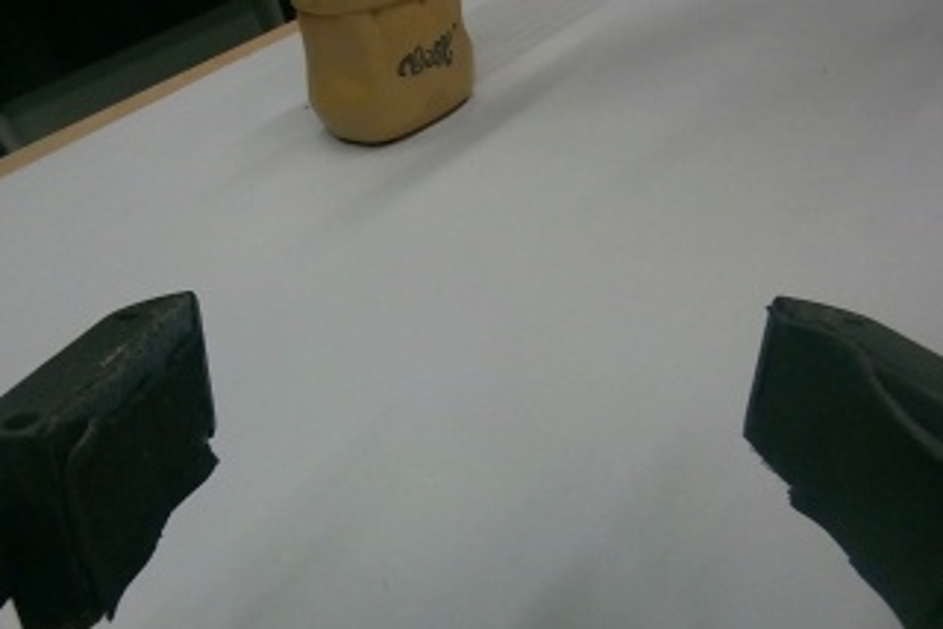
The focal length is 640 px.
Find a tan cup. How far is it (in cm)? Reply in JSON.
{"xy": [389, 51], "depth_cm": 28.0}
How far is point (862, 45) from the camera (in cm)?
29.8
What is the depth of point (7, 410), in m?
0.070
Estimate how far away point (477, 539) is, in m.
0.151
